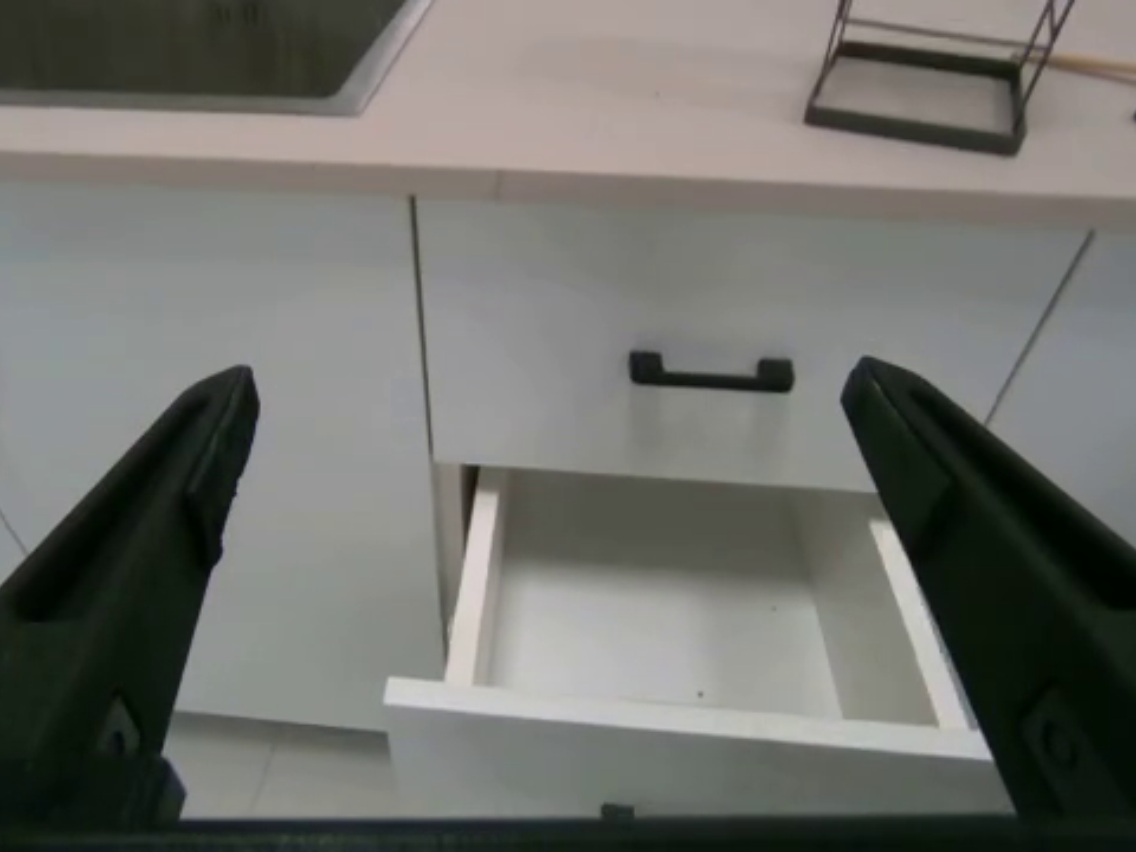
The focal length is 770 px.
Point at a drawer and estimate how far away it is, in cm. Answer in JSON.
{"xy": [564, 287], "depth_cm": 46.8}
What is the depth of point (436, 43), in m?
0.58
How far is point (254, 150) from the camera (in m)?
0.42
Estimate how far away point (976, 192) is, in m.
0.40
